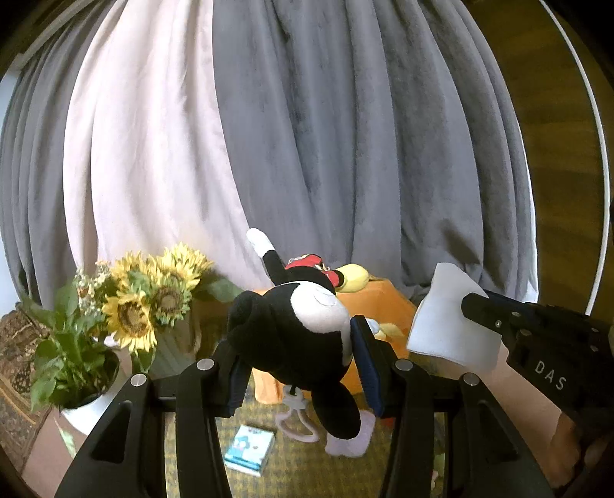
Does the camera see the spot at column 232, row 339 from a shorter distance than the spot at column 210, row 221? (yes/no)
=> yes
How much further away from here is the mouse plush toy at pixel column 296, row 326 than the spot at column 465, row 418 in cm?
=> 5.2 cm
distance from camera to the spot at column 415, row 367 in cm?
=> 7.4 cm
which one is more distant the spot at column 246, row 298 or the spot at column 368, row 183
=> the spot at column 368, row 183
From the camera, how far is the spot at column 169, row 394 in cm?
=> 6.3 cm
